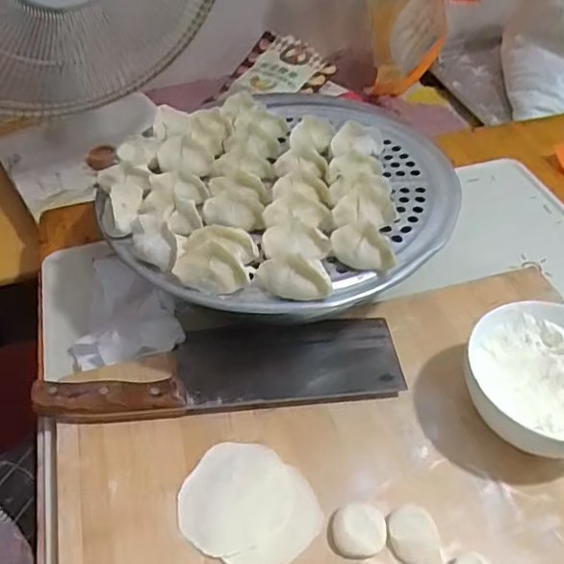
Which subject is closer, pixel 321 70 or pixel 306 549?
pixel 306 549

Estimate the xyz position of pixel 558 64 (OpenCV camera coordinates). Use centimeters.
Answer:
(43.6, -34.2, 90.5)

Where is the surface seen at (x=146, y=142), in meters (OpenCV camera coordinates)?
(-0.136, -0.140, 0.577)

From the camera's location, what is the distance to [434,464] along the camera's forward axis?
0.445 m

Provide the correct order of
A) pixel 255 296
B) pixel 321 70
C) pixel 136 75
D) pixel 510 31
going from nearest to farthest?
pixel 255 296
pixel 136 75
pixel 321 70
pixel 510 31

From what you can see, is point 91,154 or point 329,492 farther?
point 91,154

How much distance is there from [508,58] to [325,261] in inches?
28.65

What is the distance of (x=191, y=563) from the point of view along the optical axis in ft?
1.298

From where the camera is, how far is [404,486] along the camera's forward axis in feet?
1.422

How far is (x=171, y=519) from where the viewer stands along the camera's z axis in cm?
41.5

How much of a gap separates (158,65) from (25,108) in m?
0.175

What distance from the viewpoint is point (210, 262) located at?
429 mm

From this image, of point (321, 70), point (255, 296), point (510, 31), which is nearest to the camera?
point (255, 296)

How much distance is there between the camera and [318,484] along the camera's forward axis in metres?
0.436

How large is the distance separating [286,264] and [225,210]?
0.346ft

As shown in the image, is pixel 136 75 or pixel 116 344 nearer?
pixel 116 344

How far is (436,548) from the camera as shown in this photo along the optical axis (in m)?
0.396

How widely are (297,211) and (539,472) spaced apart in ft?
0.910

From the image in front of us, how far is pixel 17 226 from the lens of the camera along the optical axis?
0.803 meters

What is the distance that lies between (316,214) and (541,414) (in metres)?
0.243

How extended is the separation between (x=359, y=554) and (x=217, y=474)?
0.387 feet

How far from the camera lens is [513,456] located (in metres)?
0.444

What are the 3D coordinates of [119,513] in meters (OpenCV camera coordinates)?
(-0.119, 0.169, 0.419)
